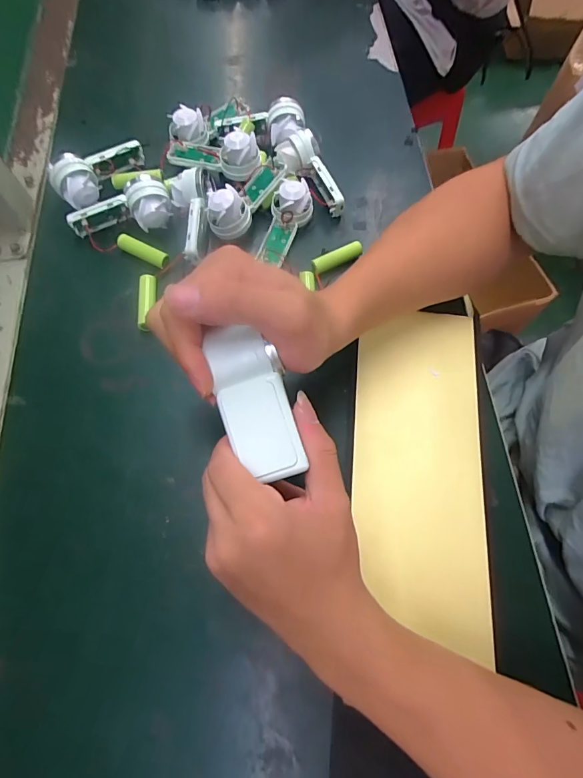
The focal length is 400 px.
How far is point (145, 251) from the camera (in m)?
0.37
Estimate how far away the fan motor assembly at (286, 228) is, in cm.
38.6
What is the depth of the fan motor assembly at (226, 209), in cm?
37.3
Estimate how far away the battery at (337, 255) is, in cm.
38.0
